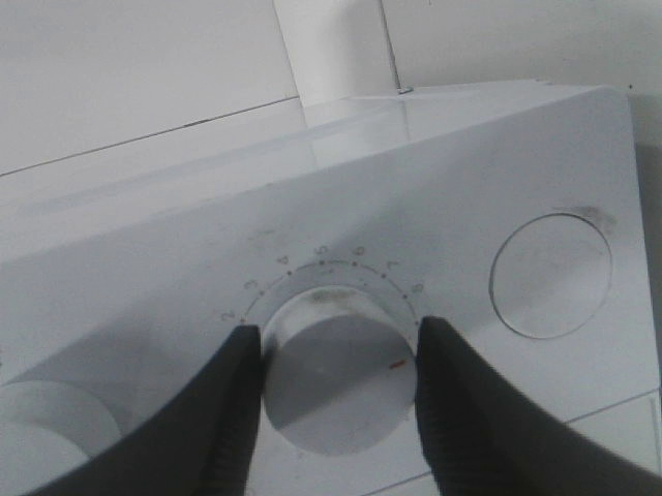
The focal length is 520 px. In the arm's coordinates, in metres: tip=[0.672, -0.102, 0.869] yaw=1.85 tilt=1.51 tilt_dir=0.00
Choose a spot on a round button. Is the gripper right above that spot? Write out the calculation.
Round button: at (550, 281)
Going straight down, the gripper lands at: (331, 363)
Error right in the image ≈ -0.003 m
Error up in the image ≈ -0.021 m (measured in the arm's xy plane; from this camera angle, the point appears above the landing spot)
Image right, in the arm's axes = (cos(yaw), sin(yaw)) = (cos(1.85), sin(1.85)) = (-0.276, 0.961)
Image up, in the arm's axes = (-sin(yaw), cos(yaw)) = (-0.961, -0.276)
Move = error right × image right + error up × image up = -0.003 × (-0.276, 0.961) + (-0.021) × (-0.961, -0.276) = (0.021, 0.003) m
Goal = tip + move = (0.672, -0.102) + (0.021, 0.003) = (0.693, -0.099) m
Length of the move = √(0.021² + 0.003²) = 0.021 m
Lined up (within 0.02 m)? 0.021 ≥ 0.02, so no
